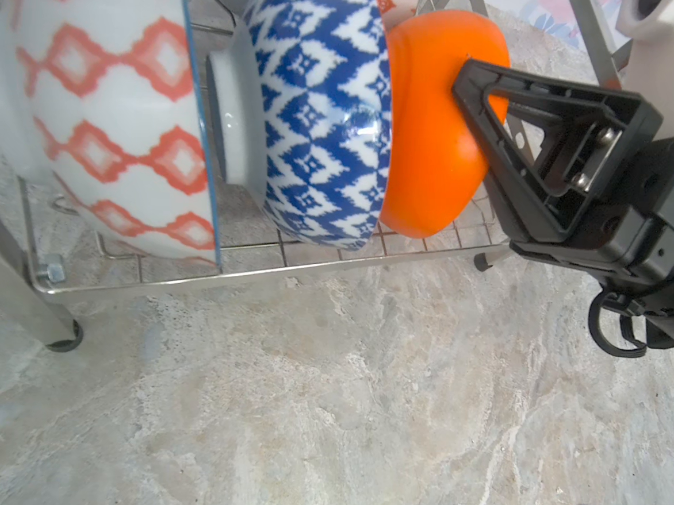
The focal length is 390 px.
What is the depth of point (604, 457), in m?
0.39
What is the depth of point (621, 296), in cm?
20.5
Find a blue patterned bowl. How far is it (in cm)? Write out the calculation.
Position in the image: (322, 110)
Opposite edges: (263, 113), (391, 99)
Apparent size = √((391 − 263)² + (113 − 99)²) = 129 px
Actual size ≈ 4.7 cm
Depth = focal length × actual size / apparent size = 390 × 4.7 / 129 = 14.2 cm
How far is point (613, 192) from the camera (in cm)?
17.0
